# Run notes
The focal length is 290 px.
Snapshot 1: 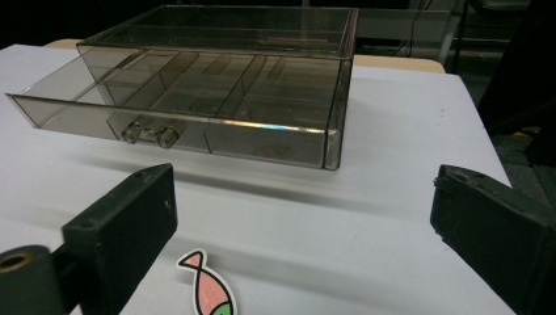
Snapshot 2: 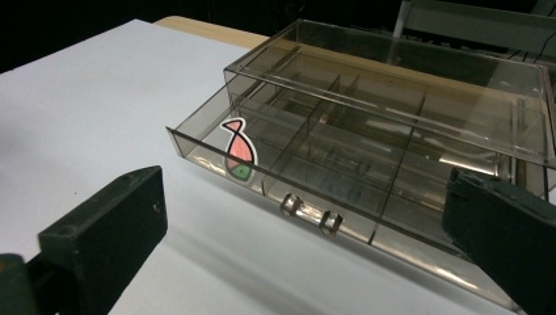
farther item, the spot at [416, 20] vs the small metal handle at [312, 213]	the spot at [416, 20]
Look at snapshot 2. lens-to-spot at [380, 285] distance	212 millimetres
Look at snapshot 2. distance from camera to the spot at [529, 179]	166 millimetres
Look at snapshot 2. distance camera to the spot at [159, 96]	391 millimetres
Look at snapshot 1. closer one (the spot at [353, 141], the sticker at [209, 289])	the sticker at [209, 289]
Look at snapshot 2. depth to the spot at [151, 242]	81 millimetres
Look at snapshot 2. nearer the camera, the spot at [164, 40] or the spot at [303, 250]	the spot at [303, 250]
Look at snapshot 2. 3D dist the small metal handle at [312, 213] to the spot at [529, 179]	129 millimetres
